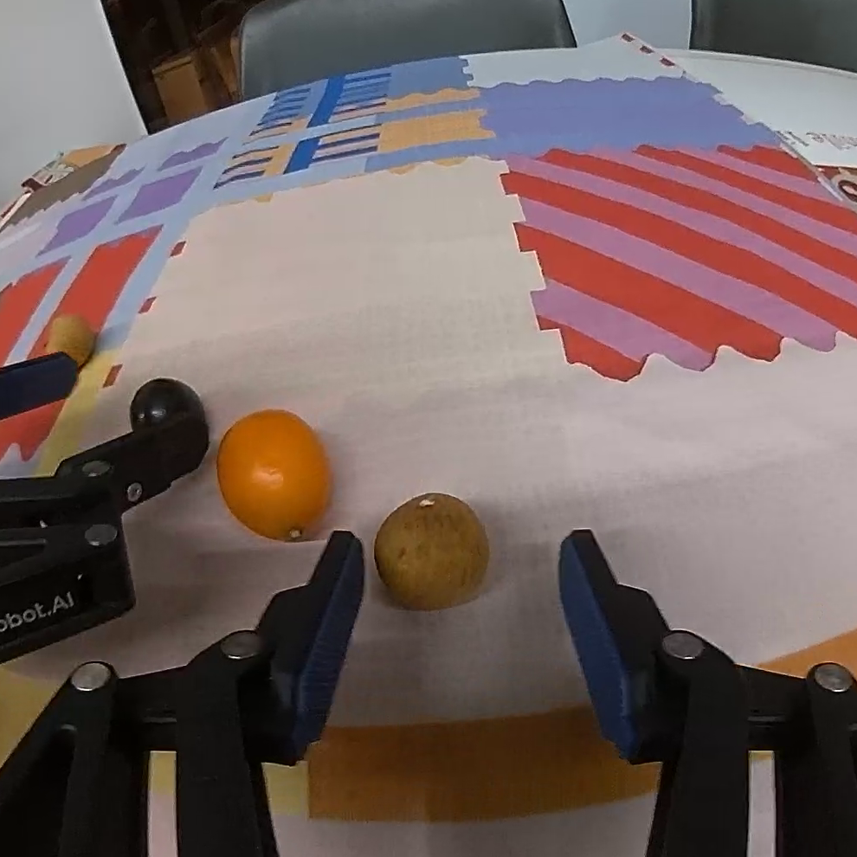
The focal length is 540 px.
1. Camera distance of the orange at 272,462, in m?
0.130 meters.
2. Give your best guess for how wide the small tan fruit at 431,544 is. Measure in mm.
26 millimeters.
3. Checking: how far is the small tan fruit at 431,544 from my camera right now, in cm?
11.5 centimeters.
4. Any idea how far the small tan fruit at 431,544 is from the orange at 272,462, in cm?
4.7 centimeters.
